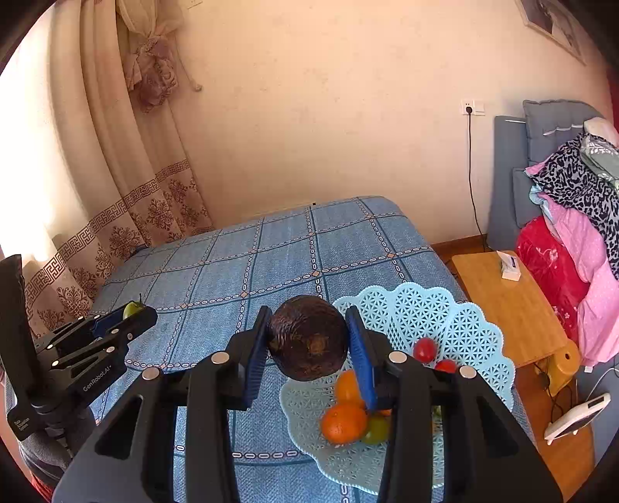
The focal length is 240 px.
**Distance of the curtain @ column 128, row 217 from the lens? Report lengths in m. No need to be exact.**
0.65 meters.

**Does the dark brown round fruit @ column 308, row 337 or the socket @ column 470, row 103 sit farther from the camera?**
The socket.

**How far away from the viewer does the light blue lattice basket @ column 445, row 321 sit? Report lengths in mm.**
225 millimeters.

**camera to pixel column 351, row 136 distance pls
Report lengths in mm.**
1033 millimeters.

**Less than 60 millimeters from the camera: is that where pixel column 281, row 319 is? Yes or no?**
No.

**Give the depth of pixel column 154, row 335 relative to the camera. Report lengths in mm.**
347 millimeters.

